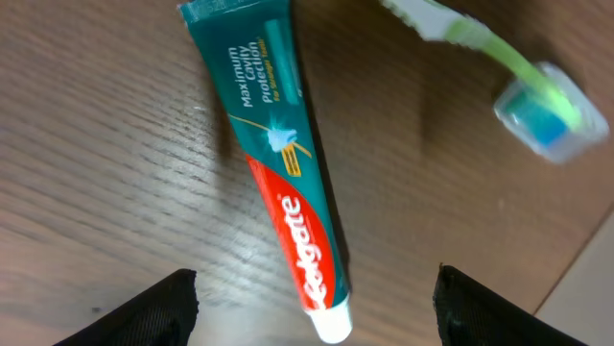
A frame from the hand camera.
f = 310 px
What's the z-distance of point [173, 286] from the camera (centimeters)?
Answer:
~8.9 cm
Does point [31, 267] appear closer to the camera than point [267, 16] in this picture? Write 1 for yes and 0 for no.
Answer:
0
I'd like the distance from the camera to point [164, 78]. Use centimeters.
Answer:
~11.3 cm
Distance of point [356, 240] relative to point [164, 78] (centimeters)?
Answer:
~10.5 cm
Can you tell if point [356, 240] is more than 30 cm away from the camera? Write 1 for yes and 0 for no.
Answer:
0
